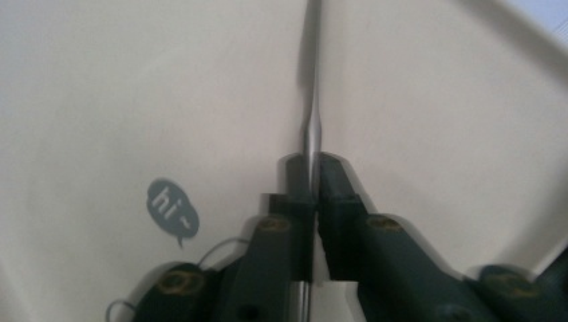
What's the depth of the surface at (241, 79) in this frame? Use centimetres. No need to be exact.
15 cm
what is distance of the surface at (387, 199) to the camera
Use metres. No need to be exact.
0.13 m
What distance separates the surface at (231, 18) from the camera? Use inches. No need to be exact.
6 in
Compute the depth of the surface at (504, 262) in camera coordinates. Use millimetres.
121 mm
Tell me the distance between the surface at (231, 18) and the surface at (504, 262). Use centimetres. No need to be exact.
18 cm
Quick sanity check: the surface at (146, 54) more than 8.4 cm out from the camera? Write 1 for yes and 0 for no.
1
